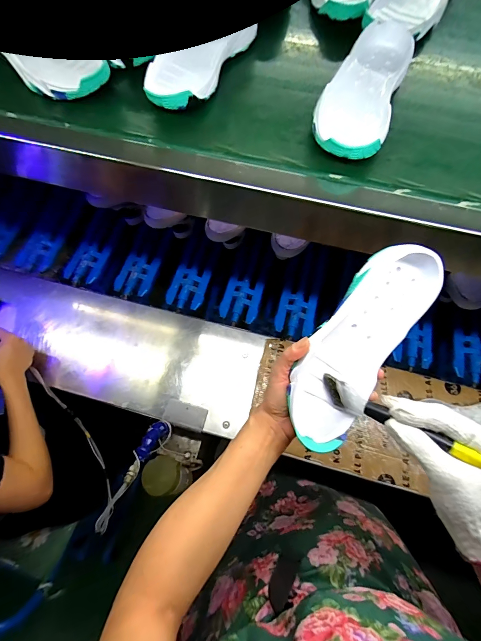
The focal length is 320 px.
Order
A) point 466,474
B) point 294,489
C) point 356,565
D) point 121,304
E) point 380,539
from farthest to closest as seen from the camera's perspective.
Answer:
point 121,304 → point 294,489 → point 380,539 → point 356,565 → point 466,474

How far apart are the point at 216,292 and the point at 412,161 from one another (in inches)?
26.84

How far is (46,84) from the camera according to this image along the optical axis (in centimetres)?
43.8

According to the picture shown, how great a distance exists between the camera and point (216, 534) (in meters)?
0.34

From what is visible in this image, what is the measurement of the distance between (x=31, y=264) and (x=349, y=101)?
32.29 inches

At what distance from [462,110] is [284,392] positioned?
1.522ft

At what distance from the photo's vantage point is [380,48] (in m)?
0.46

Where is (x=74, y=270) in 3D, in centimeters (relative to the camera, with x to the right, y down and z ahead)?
(-43.5, -13.1, 84.0)

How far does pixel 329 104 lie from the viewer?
409 mm

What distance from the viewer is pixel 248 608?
1.124 ft

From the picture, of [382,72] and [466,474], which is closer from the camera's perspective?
[466,474]

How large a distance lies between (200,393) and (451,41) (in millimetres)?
764

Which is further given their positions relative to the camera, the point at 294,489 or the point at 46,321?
the point at 46,321

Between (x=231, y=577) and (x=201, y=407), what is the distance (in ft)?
1.04

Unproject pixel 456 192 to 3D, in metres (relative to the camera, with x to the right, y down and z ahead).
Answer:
(0.270, -0.160, 0.399)

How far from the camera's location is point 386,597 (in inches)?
10.04

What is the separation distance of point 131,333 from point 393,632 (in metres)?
0.66

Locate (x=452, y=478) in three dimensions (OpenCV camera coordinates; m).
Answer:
(0.185, 0.138, 0.279)

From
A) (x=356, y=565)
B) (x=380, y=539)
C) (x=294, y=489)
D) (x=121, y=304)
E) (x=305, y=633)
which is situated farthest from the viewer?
(x=121, y=304)

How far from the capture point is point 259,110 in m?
0.46

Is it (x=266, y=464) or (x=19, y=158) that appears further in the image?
(x=19, y=158)

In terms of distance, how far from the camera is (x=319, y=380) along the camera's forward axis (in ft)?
1.22

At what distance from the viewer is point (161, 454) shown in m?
0.68
